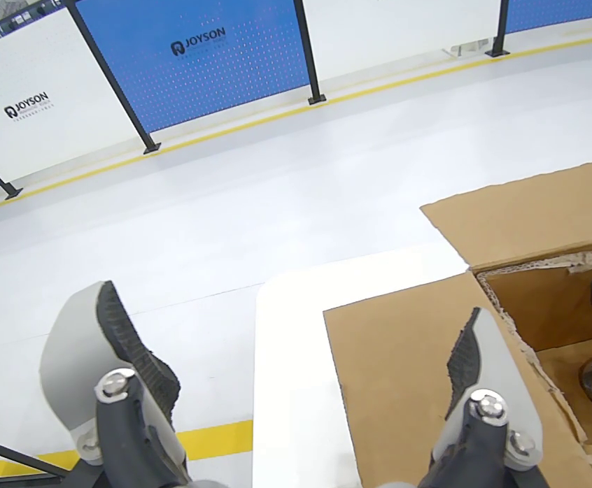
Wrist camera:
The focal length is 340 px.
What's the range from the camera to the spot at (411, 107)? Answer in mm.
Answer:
2417 mm.
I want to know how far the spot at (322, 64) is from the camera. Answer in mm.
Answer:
2711 mm.
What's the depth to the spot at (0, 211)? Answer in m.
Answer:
2.74 m.
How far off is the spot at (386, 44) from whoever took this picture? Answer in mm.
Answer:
2670 mm.
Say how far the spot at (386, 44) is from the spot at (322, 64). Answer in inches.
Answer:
20 in.
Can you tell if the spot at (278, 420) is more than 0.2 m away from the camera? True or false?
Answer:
True.
